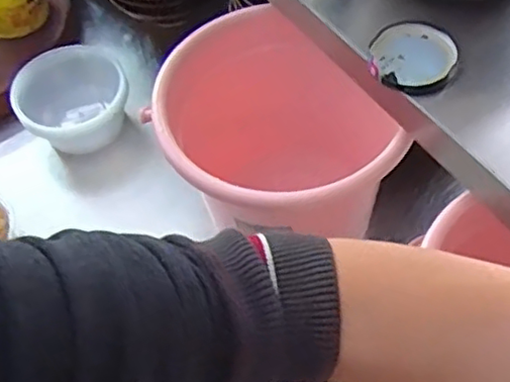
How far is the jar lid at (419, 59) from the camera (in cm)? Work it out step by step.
Edge pixels: (370, 59), (458, 59)
Real size ≈ 7.1 cm
Apparent size = 458 − 370 = 88 px
Focal length ≈ 640 px
Distance from the camera = focal length × real size ÷ apparent size = 640 × 7.1 ÷ 88 = 51.6 cm
